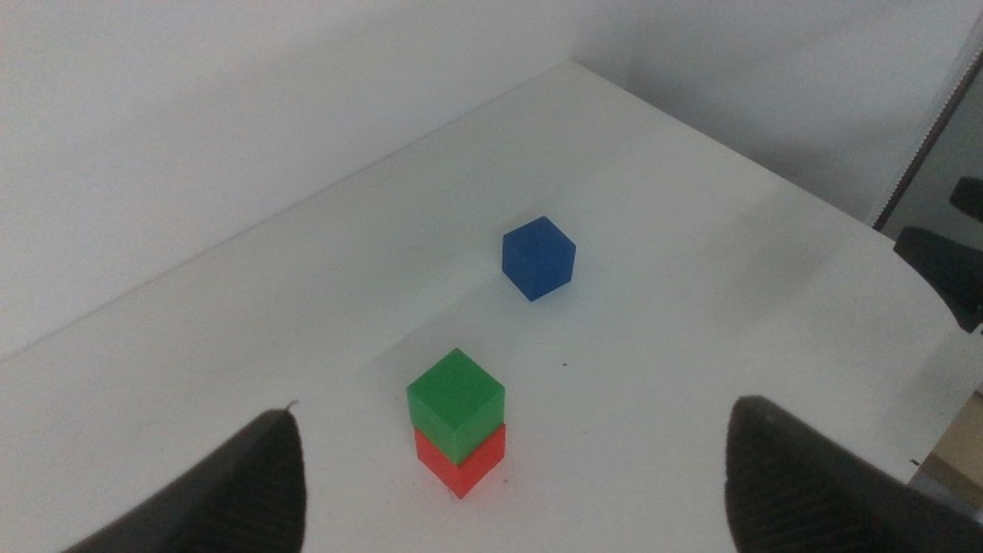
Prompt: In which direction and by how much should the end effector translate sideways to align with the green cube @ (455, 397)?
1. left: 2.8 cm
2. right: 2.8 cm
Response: 1.

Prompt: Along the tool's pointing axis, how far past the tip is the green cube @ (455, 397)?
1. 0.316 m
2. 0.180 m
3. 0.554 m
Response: 1.

